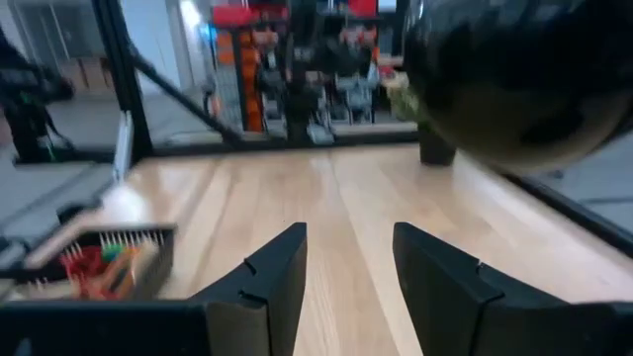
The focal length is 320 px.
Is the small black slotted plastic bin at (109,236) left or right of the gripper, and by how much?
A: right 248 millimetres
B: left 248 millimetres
B: left 248 millimetres

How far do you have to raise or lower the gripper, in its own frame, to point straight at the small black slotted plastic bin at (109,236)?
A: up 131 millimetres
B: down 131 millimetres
B: down 131 millimetres

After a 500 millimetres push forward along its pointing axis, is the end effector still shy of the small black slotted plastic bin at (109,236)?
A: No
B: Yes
A: No

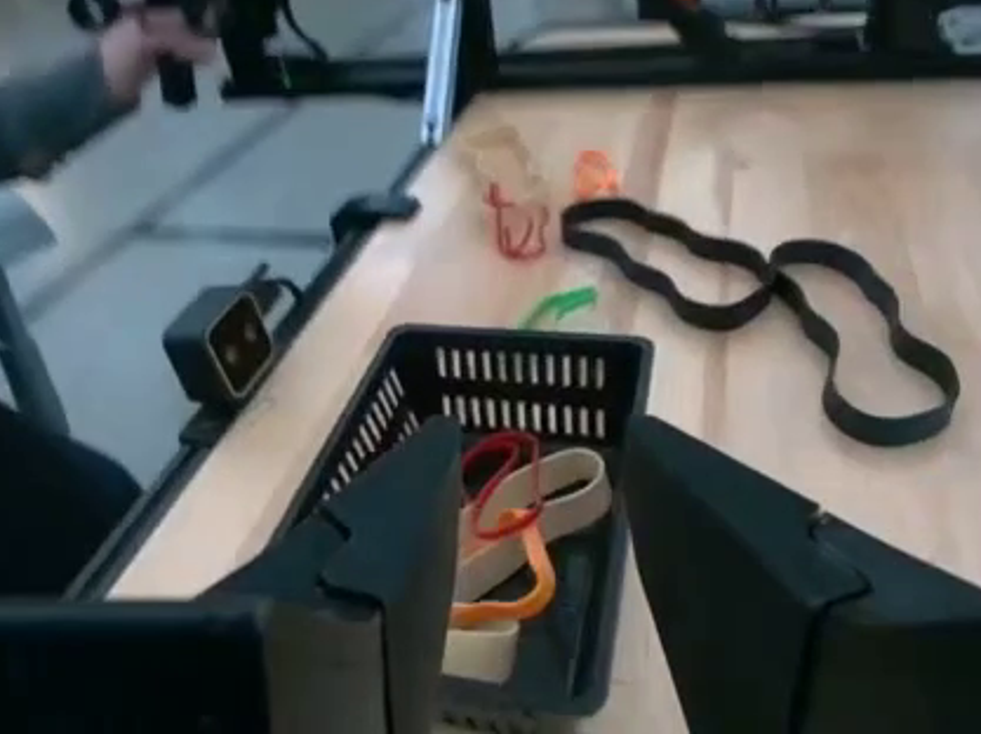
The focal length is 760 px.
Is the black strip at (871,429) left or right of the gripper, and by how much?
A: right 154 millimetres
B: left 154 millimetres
A: right 154 millimetres

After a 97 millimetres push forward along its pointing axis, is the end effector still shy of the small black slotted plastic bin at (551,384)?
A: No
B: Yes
B: Yes

